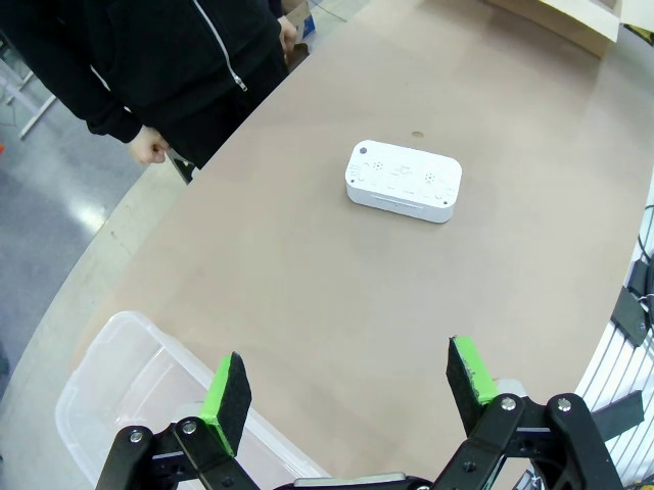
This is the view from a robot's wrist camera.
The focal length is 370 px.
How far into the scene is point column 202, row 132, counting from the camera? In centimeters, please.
Approximately 68 cm.
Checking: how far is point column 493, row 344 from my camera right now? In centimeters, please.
About 39 cm from the camera.
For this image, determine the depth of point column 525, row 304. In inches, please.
About 16 in from the camera.
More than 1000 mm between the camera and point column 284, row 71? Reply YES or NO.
NO
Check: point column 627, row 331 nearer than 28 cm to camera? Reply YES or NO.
NO
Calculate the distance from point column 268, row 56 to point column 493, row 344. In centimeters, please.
approx 61 cm
